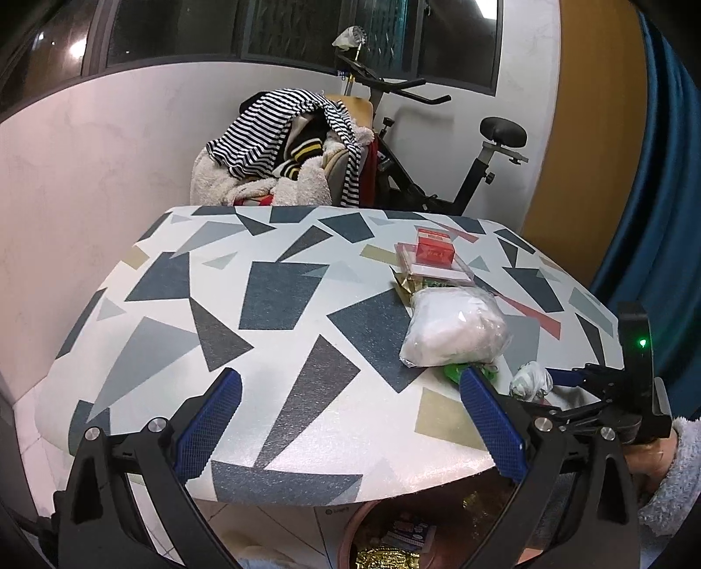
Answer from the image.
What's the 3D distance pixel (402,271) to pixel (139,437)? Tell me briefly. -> ~364 millimeters
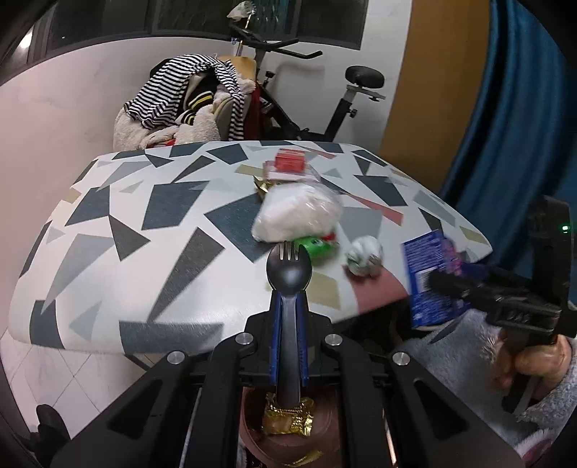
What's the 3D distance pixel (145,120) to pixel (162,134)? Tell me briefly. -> ~133 millimeters
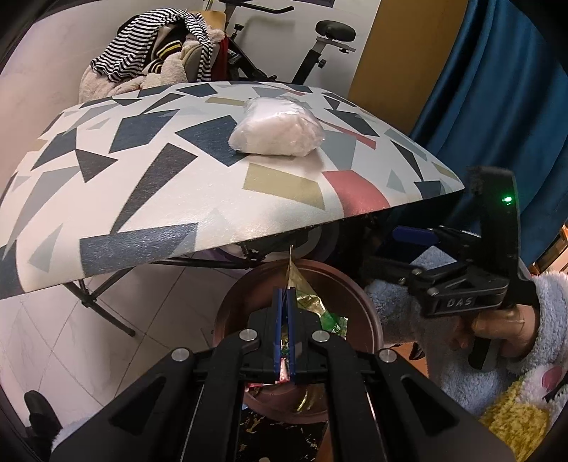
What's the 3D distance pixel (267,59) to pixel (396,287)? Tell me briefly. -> ~1465 millimeters
